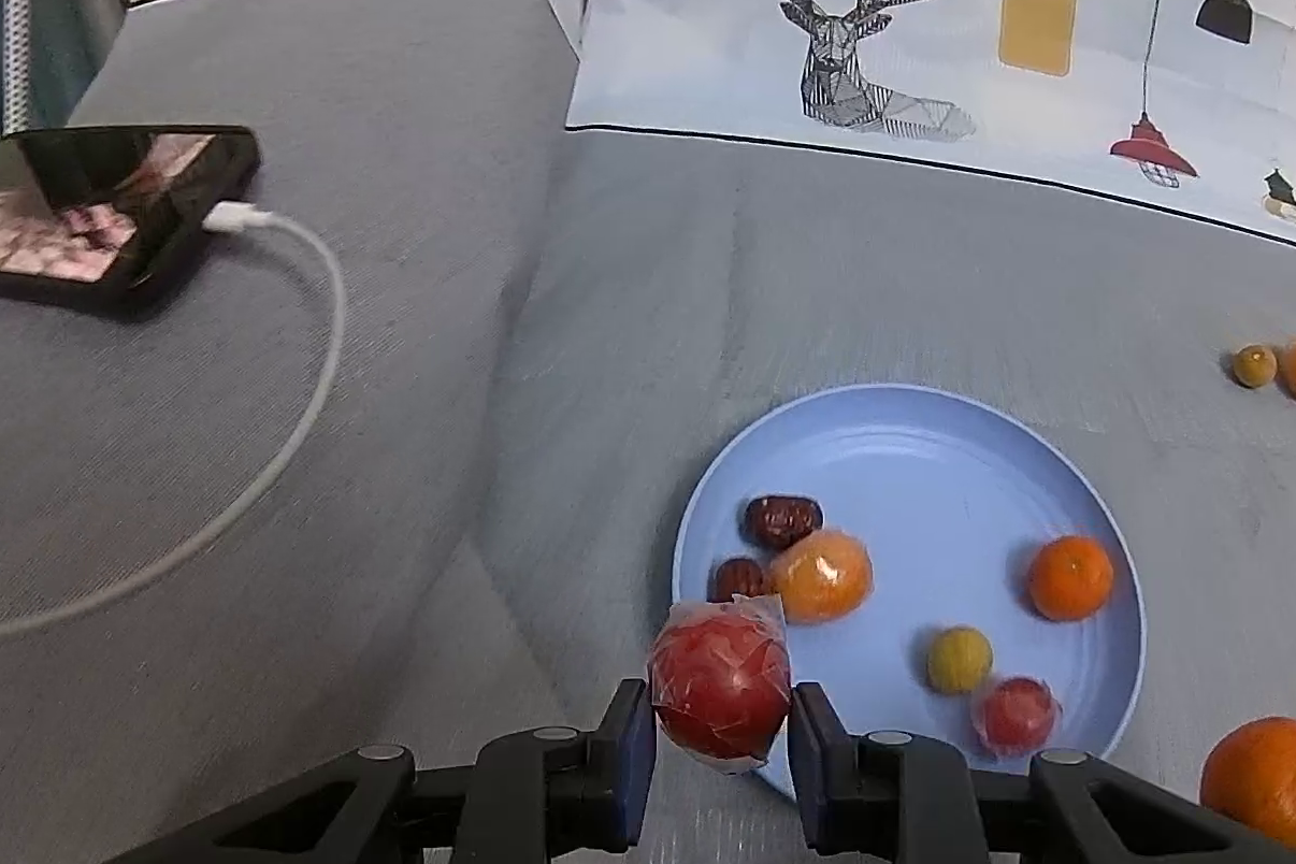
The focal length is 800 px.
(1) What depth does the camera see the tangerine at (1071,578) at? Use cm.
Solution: 30.9 cm
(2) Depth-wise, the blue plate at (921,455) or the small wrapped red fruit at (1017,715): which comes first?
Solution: the small wrapped red fruit
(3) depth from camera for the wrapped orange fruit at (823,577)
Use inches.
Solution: 11.7 in
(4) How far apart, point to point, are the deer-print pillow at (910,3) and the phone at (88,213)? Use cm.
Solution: 53.5 cm
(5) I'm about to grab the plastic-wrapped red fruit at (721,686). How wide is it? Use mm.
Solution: 26 mm
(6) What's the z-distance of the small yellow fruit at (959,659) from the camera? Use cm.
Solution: 29.5 cm
